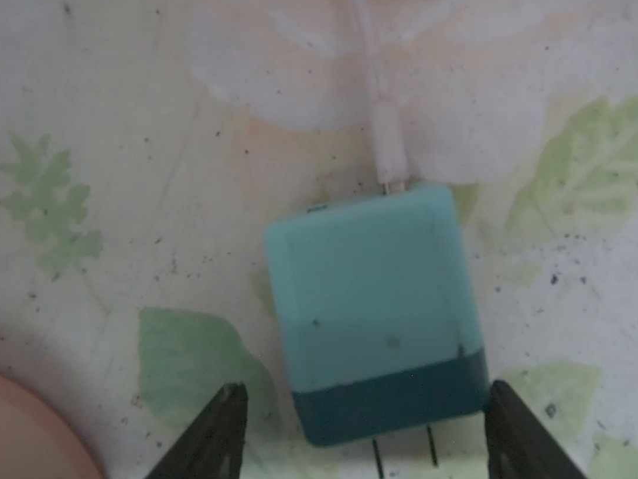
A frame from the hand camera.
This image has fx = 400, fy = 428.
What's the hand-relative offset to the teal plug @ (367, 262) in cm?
Left by 0.1 centimetres, up by 4.0 centimetres, forward by 0.1 centimetres.
